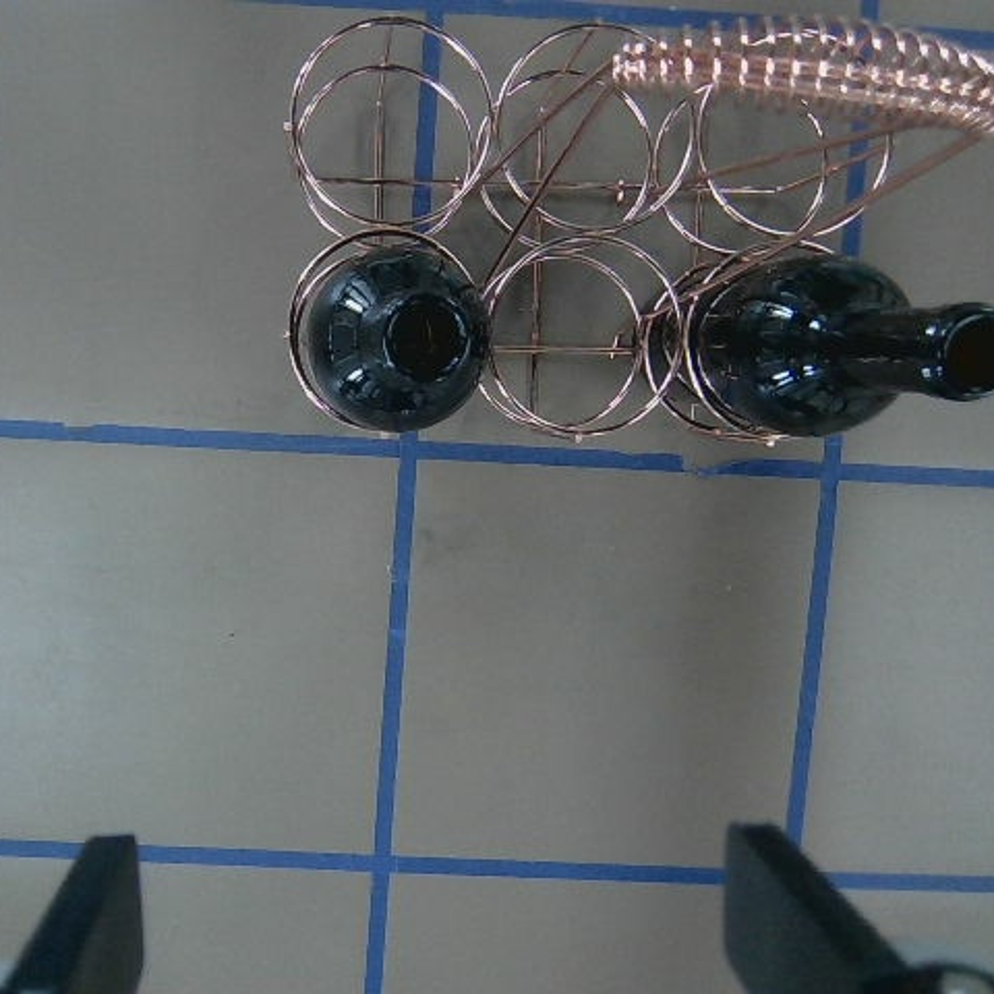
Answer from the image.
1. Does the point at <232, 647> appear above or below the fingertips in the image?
above
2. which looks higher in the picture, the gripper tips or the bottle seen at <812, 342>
the bottle seen at <812, 342>
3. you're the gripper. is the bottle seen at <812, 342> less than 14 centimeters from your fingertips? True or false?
false
